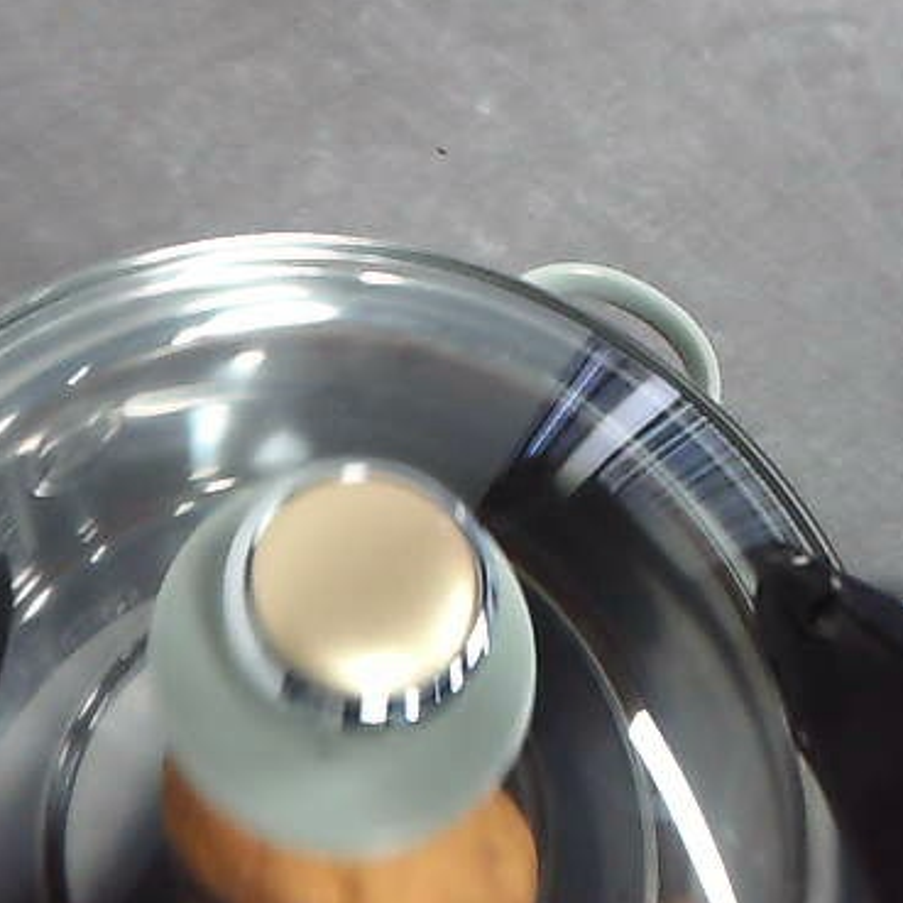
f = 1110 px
(1) In standard pixel coordinates, does the lid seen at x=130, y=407 have a smaller x-coordinate than the orange-brown potato?
Solution: yes
(2) Trimming the picture from its right side, which would disappear sooner: the orange-brown potato or the lid?
Solution: the orange-brown potato
